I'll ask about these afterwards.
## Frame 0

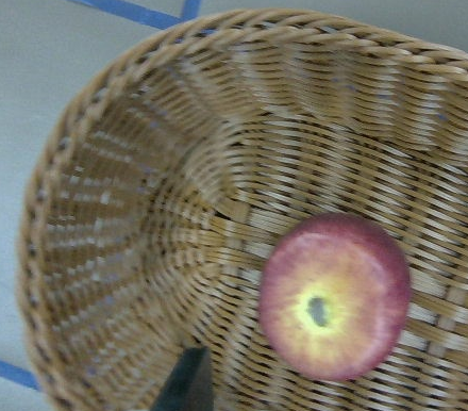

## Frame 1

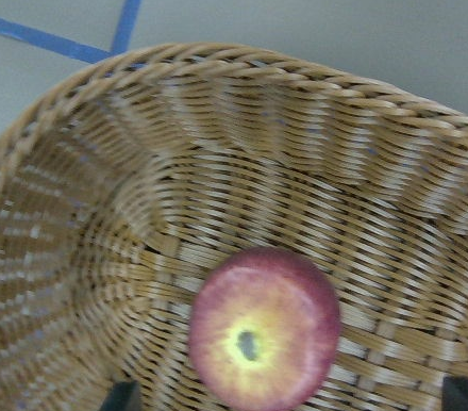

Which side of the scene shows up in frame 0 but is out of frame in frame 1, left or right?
left
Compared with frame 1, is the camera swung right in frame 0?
no
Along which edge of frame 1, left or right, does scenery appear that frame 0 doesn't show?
right
